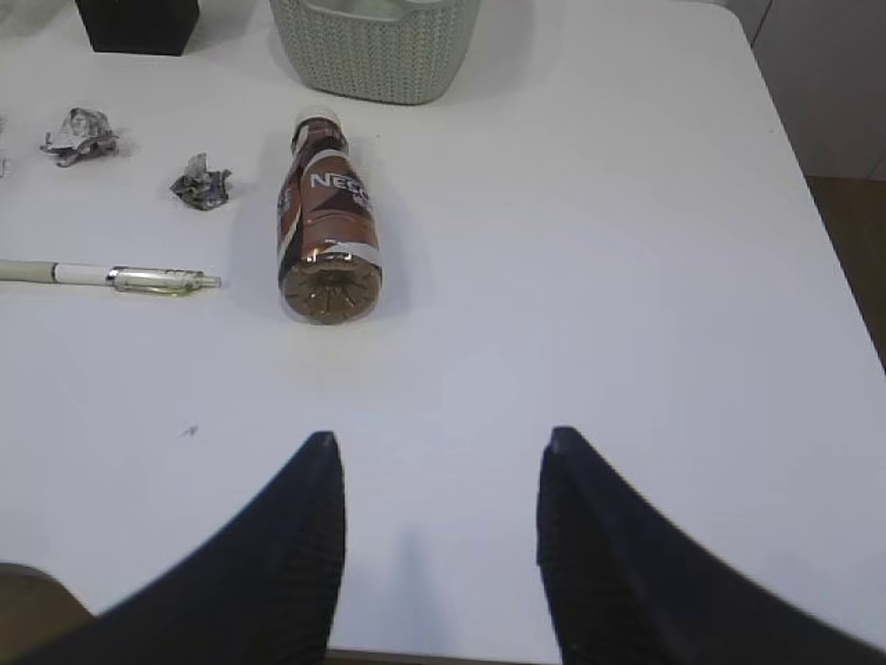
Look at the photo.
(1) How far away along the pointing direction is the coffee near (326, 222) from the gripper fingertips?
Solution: 10.3 in
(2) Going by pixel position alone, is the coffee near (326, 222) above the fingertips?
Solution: Yes
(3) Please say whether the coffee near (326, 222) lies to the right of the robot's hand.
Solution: No
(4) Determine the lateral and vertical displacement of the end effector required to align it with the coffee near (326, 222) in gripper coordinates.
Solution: 2.3 in left / 1.6 in down
